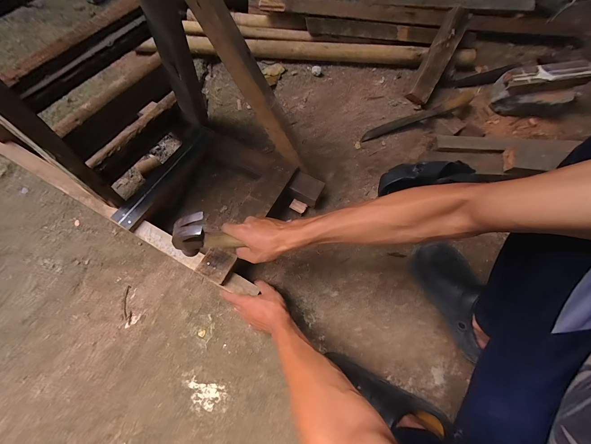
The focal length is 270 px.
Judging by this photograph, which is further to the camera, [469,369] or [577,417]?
[469,369]

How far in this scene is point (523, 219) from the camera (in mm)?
274

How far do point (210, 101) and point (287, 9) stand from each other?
1.160 ft

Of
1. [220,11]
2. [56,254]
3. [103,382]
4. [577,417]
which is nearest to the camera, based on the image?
[577,417]

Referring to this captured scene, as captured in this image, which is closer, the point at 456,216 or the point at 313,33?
the point at 456,216

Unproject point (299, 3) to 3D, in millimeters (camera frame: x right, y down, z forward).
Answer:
(13, -649, 798)

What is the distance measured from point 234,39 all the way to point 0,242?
690mm

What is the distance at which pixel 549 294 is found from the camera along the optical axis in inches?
13.96

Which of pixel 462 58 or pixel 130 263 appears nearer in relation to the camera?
pixel 130 263

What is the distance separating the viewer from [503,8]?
3.127 ft

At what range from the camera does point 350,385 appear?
319mm

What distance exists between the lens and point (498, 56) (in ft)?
3.311

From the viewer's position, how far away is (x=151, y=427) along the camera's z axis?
0.511m

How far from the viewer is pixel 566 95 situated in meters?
0.813

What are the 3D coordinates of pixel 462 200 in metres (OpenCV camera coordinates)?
(0.204, -0.027, 0.327)

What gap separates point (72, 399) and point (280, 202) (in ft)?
1.910

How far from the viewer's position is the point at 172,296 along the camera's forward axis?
1.970 feet

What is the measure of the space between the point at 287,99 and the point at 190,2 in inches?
15.23

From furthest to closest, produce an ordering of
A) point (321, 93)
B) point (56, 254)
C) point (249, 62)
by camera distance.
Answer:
point (321, 93)
point (56, 254)
point (249, 62)

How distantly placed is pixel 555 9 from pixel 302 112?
1.230m

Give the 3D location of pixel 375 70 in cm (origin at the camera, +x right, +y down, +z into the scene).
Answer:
(25.8, -48.8, 86.4)

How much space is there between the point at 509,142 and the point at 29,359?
1232 mm

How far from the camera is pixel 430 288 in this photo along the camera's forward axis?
0.584 meters
